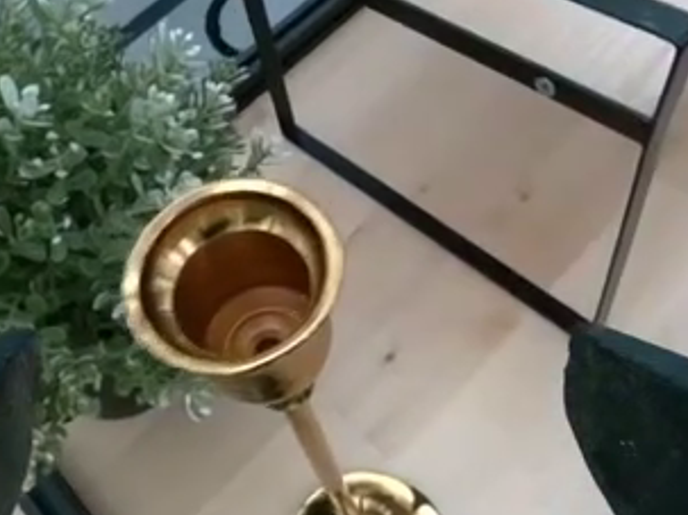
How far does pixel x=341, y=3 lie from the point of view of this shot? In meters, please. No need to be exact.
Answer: It's 0.48 m away.
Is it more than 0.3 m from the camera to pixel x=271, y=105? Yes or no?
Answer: Yes
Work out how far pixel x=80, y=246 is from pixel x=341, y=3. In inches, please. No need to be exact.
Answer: The distance is about 13 in.
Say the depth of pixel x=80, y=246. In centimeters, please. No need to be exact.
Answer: About 22 cm from the camera.
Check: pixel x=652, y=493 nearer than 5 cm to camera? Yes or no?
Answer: No
